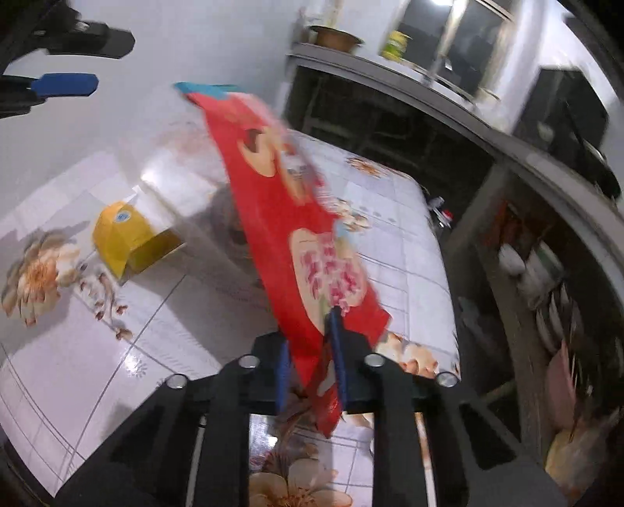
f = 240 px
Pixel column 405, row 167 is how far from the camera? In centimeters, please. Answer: around 122.6 cm
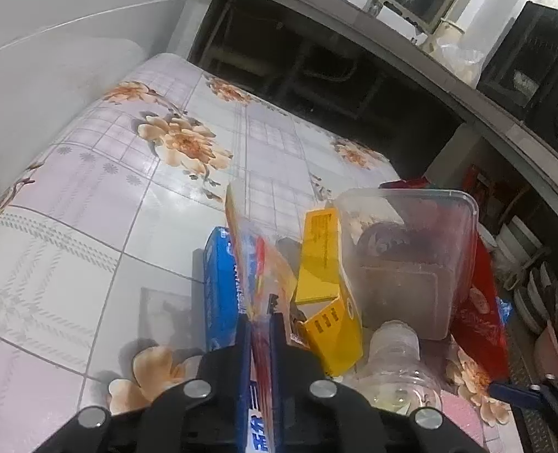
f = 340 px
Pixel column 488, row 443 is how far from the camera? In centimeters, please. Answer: around 25.0 cm
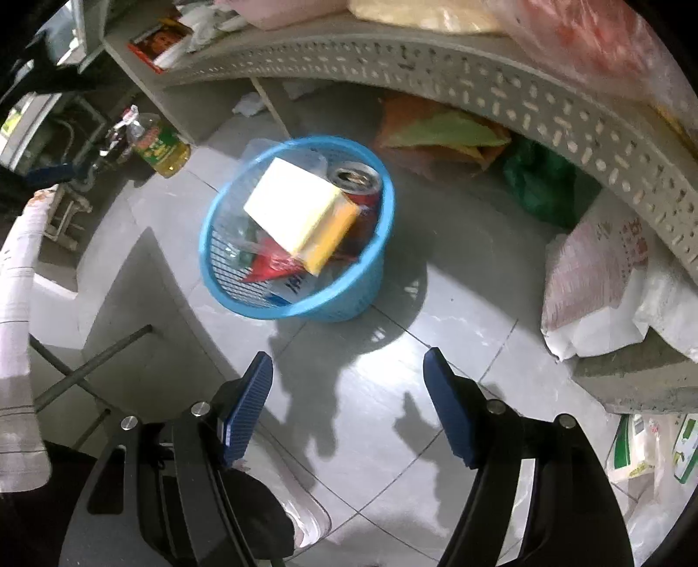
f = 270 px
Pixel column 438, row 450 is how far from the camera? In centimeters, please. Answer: around 34.2 cm
